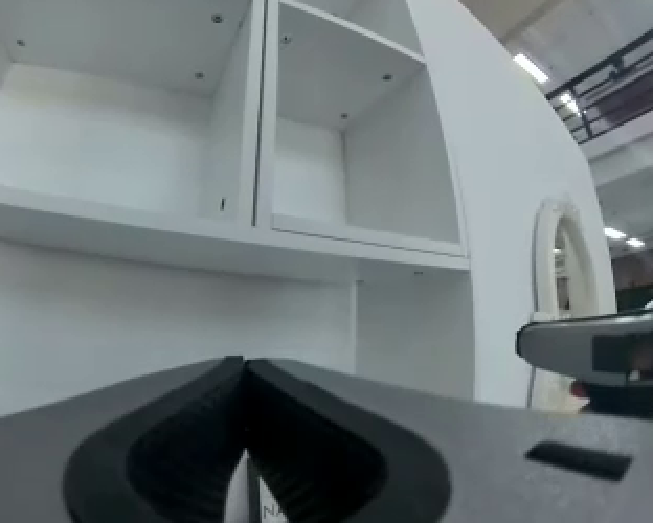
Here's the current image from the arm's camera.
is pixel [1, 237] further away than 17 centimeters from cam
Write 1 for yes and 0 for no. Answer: 1
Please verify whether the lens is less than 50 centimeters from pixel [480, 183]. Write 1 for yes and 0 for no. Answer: 0
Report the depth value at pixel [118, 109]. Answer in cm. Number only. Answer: 41.4
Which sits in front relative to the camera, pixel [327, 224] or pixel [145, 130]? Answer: pixel [327, 224]
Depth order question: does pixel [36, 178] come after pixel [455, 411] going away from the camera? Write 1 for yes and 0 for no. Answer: 1
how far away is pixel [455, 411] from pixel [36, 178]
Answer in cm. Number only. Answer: 55.4
